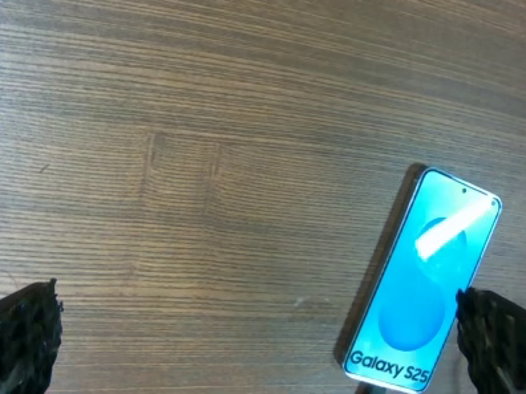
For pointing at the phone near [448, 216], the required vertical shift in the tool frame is down.
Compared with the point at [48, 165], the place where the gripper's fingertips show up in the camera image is lower.
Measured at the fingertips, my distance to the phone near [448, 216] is 22.7 cm.
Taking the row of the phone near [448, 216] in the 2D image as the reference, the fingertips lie below it.
